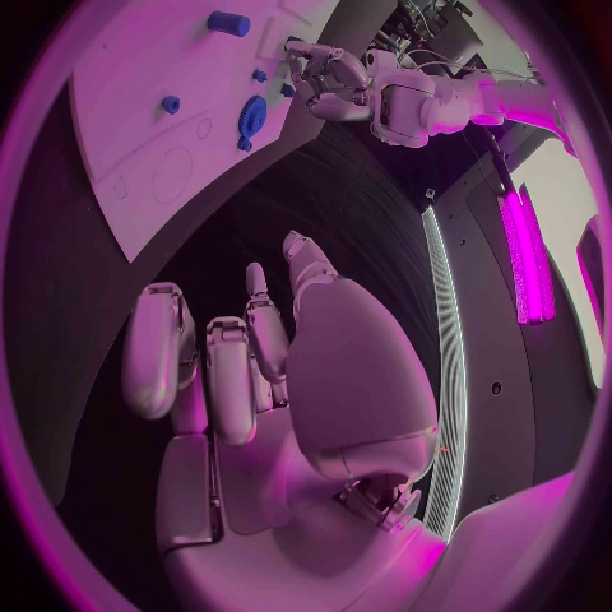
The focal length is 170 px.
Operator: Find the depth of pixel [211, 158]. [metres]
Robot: 0.198 m
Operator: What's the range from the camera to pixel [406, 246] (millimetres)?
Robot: 1434 mm
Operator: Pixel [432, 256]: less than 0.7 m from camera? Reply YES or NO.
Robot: NO
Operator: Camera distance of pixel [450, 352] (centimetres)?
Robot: 106.3 cm
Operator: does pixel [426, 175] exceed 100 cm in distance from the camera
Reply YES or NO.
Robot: YES
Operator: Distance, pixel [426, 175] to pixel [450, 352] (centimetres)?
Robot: 229.3 cm
